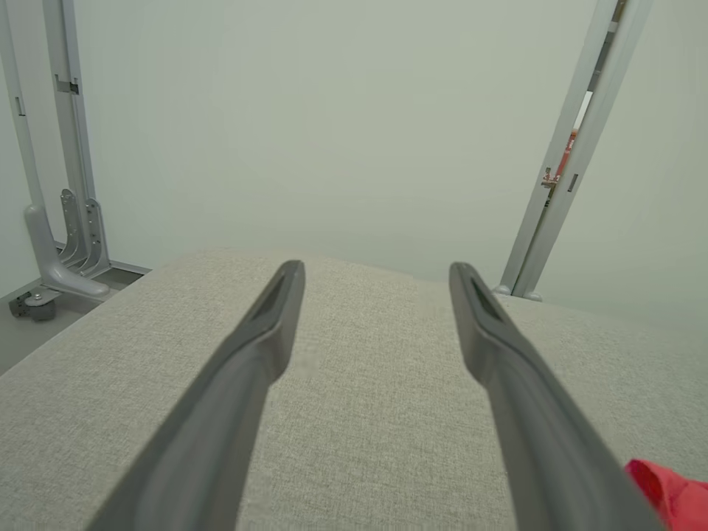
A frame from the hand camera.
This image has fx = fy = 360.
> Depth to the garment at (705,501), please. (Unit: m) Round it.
0.20m
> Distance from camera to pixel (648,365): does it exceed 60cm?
no
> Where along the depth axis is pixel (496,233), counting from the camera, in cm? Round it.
74cm
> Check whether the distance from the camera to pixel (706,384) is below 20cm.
no
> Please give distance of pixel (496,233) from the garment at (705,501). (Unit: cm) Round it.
59cm
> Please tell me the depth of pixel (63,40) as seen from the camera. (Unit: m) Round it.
0.71m
